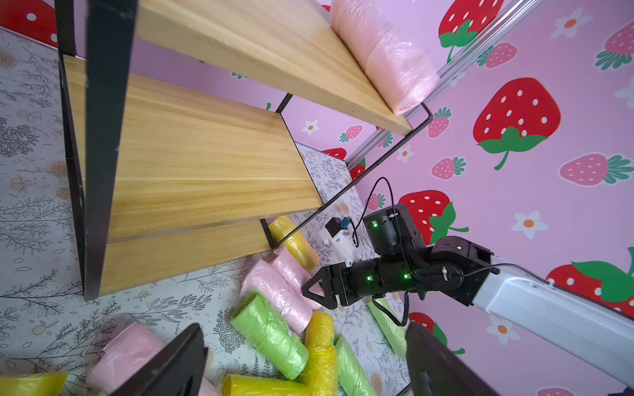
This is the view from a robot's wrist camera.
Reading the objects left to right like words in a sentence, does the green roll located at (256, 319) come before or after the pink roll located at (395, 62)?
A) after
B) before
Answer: B
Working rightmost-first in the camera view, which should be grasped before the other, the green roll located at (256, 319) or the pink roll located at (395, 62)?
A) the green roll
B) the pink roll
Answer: B
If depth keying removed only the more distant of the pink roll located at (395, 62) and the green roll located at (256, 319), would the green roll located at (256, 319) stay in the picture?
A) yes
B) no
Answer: B
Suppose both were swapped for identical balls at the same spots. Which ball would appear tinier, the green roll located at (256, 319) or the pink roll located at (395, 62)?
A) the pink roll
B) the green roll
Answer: B
